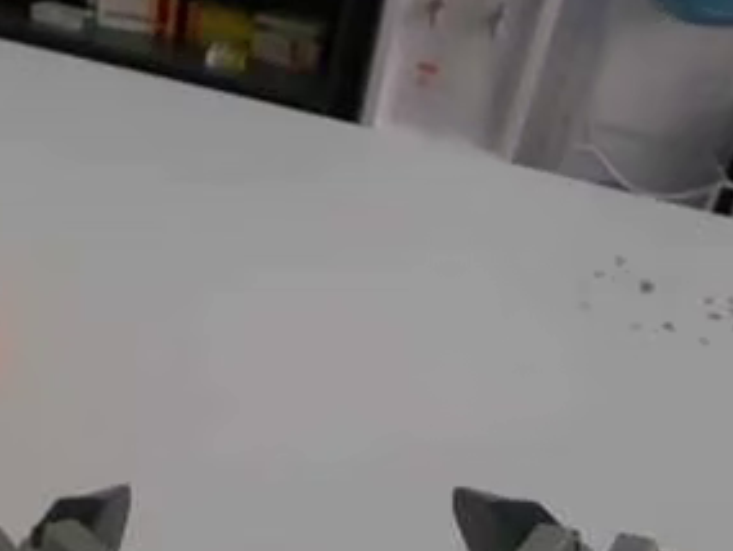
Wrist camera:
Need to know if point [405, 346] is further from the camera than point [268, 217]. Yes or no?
No.
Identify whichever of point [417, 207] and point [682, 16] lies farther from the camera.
point [682, 16]
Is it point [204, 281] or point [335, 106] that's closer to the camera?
point [204, 281]
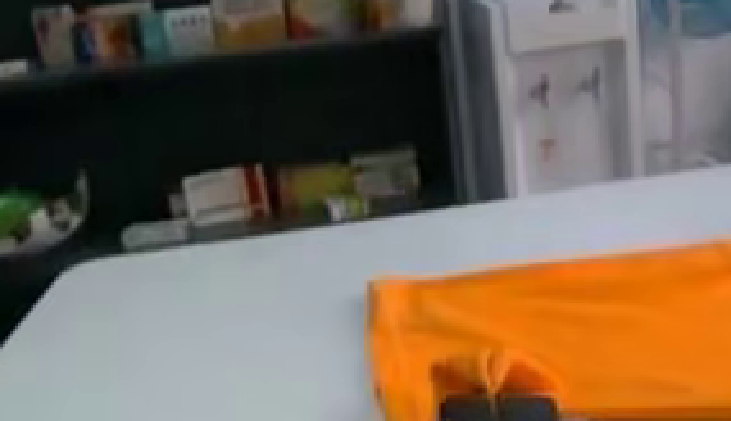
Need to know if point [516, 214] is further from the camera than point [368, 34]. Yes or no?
No.
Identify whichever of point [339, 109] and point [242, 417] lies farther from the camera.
point [339, 109]
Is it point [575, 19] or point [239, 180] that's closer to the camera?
point [575, 19]
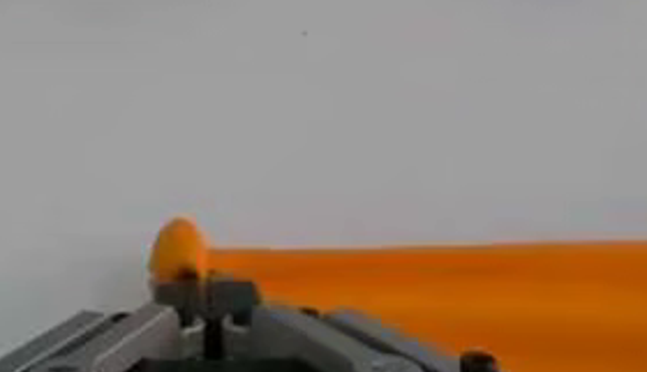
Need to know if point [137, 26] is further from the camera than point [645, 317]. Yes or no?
Yes.
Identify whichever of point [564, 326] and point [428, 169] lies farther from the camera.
point [428, 169]
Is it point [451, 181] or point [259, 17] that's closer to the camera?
point [451, 181]
